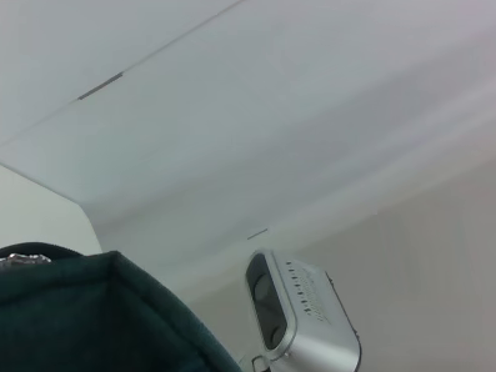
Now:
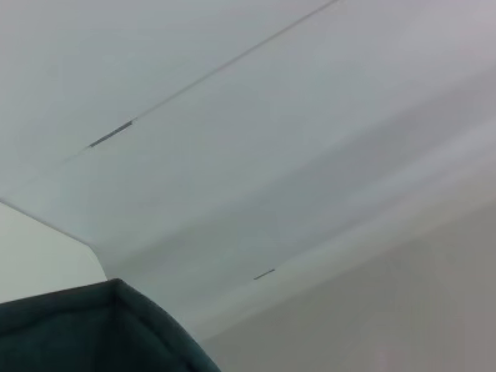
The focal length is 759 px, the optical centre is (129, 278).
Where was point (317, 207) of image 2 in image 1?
[312, 166]
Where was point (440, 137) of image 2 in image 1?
[438, 94]
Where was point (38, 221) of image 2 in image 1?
[24, 177]
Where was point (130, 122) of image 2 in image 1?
[120, 74]
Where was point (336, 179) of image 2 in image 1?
[331, 136]
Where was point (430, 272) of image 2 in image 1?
[423, 233]
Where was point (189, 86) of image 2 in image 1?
[182, 36]
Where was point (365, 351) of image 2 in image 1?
[355, 312]
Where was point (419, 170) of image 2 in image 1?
[415, 128]
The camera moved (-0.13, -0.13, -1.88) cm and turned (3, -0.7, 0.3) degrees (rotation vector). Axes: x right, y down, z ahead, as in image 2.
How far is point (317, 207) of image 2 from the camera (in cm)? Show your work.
In image 1: (312, 166)
Lens distortion: small
Corrected for the turn = (312, 166) rotated by (-3, 0.7, -0.3) degrees = (320, 205)
Parallax in x = 320 − 317 = 3 px, too small to triangulate
Estimated depth ≈ 112.7 cm
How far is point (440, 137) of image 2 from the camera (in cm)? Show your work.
In image 1: (438, 94)
Lens distortion: small
Corrected for the turn = (438, 94) rotated by (-3, 0.7, -0.3) degrees = (444, 133)
Parallax in x = 444 − 440 = 4 px, too small to triangulate
Estimated depth ≈ 105.2 cm
